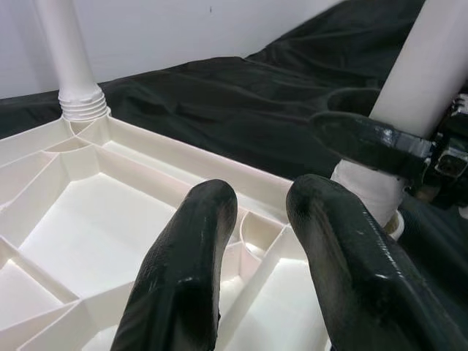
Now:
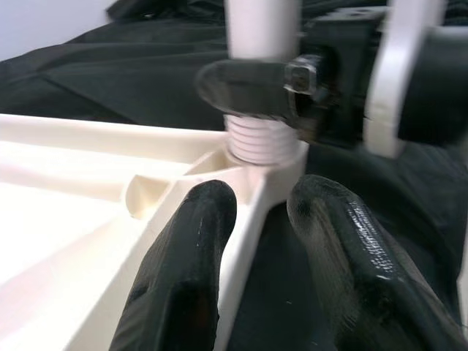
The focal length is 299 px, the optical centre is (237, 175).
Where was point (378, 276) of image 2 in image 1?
on the gripper
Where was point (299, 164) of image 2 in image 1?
hidden
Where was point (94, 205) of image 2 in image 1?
hidden
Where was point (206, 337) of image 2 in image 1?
on the gripper
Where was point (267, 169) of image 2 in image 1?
hidden
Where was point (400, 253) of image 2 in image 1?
on the gripper
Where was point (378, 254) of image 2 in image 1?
on the gripper
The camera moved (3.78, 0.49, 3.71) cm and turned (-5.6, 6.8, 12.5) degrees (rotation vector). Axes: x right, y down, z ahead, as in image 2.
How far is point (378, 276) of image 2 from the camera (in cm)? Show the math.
Same point in image 1: it moves with the camera, so can't triangulate
Depth by eye ≈ 5.7 cm
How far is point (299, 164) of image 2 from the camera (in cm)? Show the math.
Same point in image 1: hidden, so can't triangulate
Depth by eye ≈ 19.4 cm
